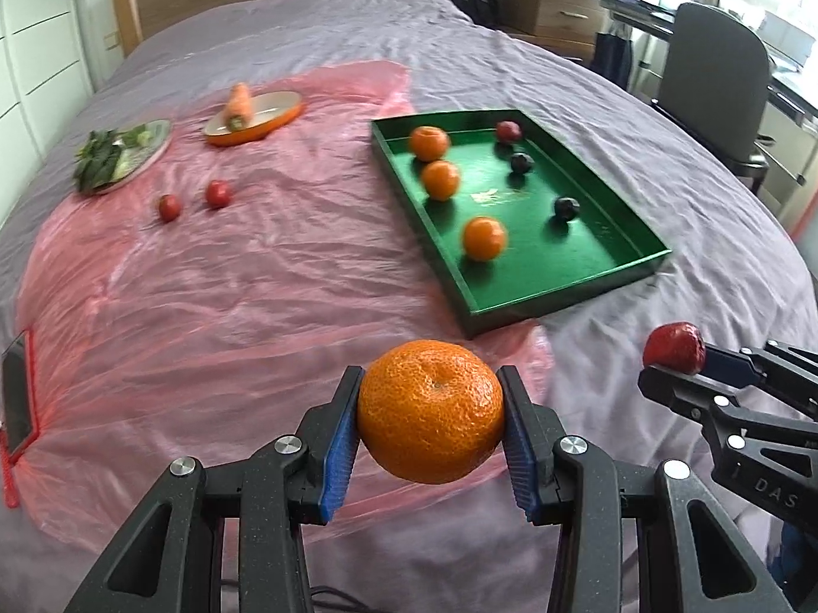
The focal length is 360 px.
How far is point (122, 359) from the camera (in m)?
0.226
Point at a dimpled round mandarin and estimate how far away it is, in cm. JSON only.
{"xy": [430, 411], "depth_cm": 9.0}
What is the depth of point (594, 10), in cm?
139.5
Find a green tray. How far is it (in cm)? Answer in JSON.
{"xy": [568, 290], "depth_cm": 26.5}
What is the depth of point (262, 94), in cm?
54.5
